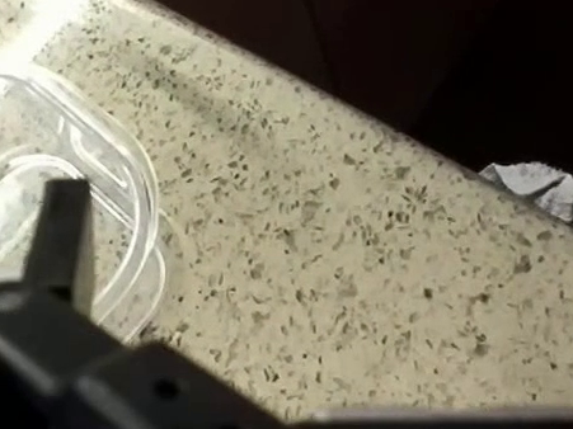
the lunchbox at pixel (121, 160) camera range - 37.7 centimetres
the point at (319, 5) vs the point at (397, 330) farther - the point at (319, 5)
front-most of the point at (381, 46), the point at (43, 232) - the point at (43, 232)
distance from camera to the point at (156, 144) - 40.8 centimetres
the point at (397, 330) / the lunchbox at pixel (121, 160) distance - 12.7 centimetres
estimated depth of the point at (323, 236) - 37.4 centimetres
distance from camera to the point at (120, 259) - 38.9 centimetres
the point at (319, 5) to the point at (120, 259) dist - 47.6 centimetres
